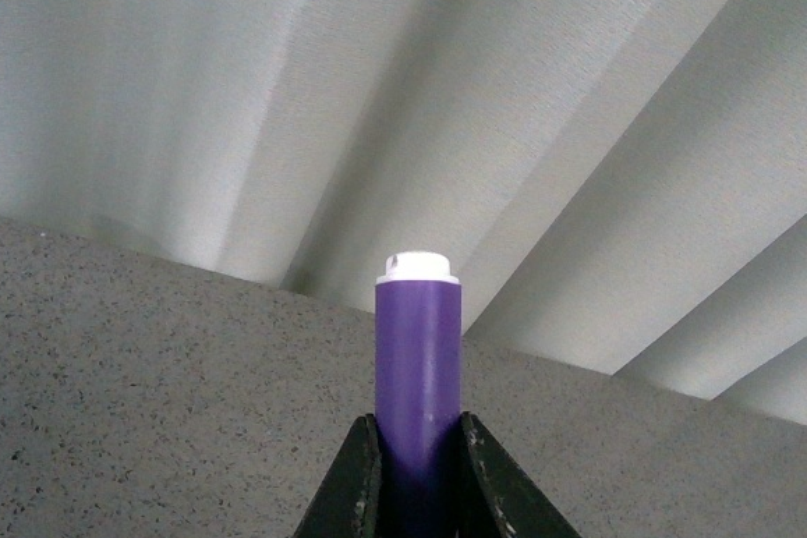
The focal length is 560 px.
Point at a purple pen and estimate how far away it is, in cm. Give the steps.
Pixel: (418, 291)
Edge pixels: (383, 450), (450, 450)
Size in pixels = 450 - 383 = 67 px
Physical size ≈ 1.1 cm
Distance = focal length · physical size / size in pixels = 560 · 1.1 / 67 = 9.2 cm
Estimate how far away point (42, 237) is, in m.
0.318
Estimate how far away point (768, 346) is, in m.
0.481
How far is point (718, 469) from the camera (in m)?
0.459
